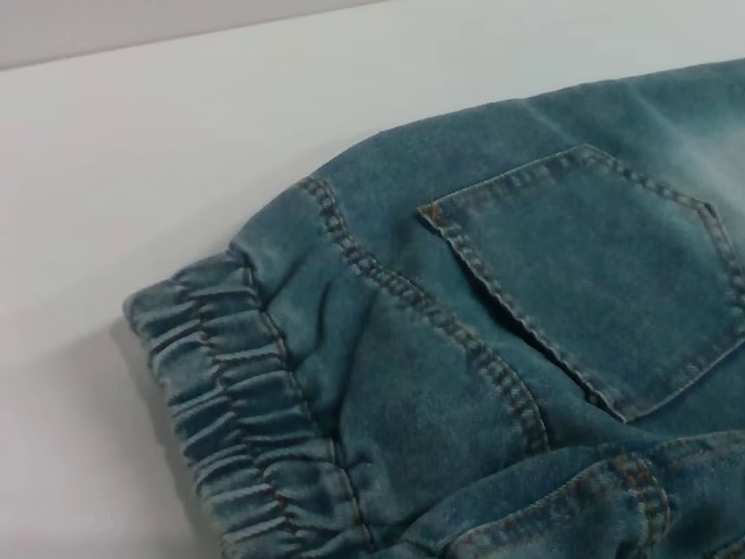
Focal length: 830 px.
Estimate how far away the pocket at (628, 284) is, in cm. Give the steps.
Real size ~ 13.3 cm
Opposite edges: (529, 164), (702, 373)
Apparent size = sqrt((702 - 529)**2 + (373 - 164)**2) = 271 px
Depth = focal length * real size / apparent size = 830 * 13.3 / 271 = 40.7 cm
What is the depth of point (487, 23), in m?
0.503
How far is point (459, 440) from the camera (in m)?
0.298
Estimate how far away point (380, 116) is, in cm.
42.6
